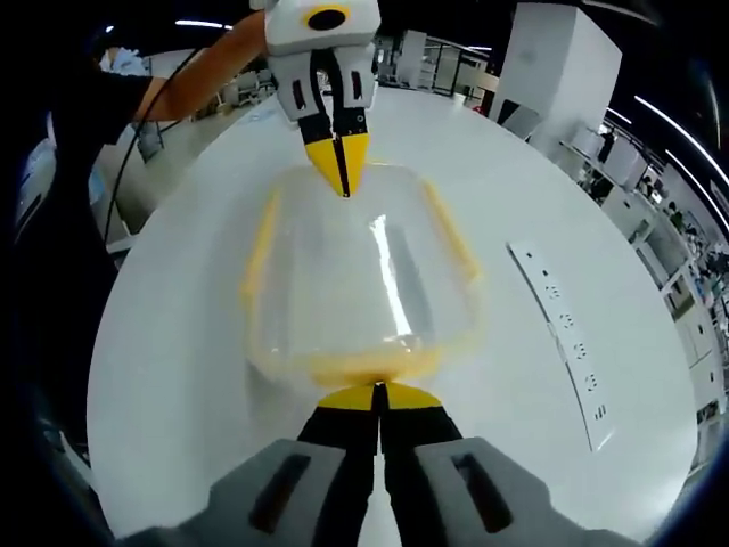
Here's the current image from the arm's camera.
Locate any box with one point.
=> [362, 285]
